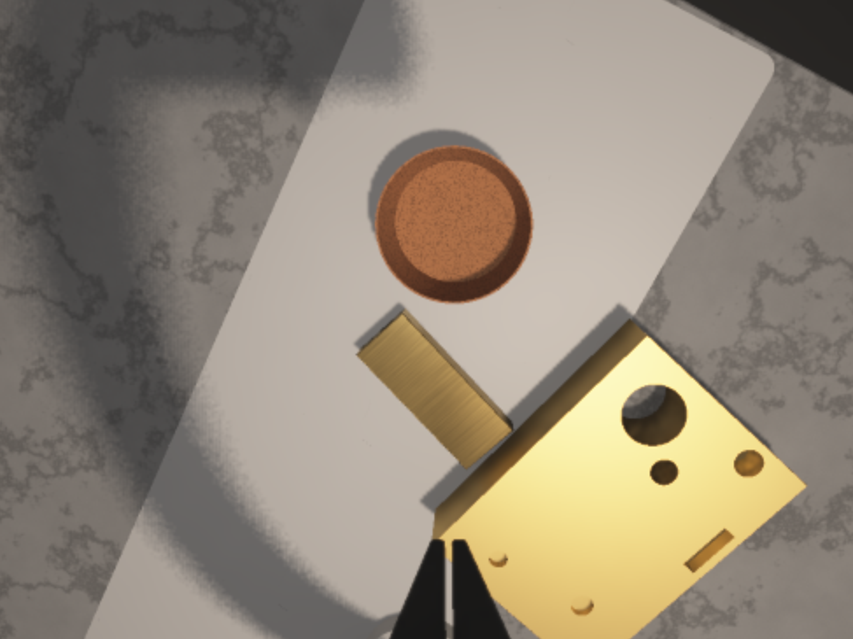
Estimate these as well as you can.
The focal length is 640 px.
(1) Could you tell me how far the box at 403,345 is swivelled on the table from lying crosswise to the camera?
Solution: 47 deg
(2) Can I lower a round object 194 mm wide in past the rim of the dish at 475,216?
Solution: No
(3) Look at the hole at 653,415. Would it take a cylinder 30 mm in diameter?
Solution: Yes
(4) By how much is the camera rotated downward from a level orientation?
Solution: 76 deg
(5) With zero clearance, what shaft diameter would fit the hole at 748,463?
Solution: 20 mm
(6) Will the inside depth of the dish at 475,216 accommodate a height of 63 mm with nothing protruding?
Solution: No
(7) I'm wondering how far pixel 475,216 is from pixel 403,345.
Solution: 104 mm
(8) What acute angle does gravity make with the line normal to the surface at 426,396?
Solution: 0 deg
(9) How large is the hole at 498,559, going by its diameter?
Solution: 13 mm
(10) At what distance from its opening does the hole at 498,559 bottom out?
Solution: 6 mm
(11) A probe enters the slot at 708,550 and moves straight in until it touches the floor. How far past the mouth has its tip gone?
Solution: 11 mm
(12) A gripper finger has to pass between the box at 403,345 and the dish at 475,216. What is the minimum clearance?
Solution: 24 mm
